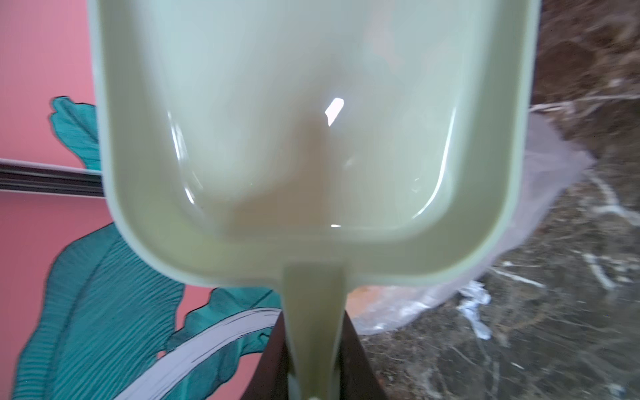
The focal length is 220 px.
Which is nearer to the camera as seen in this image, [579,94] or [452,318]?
[579,94]

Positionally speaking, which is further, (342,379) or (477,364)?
(477,364)

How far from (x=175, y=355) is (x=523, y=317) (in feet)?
1.766

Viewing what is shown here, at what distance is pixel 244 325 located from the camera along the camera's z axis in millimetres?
468

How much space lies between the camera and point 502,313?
32.4 centimetres

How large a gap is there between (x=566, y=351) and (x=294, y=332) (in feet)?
1.325

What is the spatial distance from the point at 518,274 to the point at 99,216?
28.40 inches

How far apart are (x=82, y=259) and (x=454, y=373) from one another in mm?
647

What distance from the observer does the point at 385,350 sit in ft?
1.505

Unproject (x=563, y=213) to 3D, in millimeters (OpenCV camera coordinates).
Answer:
(322, 24, 288)

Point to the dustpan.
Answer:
[312,121]

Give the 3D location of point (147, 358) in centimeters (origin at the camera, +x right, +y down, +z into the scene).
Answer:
(-26.7, 24.9, 36.0)

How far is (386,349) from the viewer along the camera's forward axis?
45.7 centimetres

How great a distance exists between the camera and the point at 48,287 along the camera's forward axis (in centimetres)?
34.4

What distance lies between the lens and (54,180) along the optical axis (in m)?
0.409

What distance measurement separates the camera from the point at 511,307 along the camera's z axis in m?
0.318

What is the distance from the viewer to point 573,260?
278 millimetres

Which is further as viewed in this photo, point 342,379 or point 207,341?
point 207,341
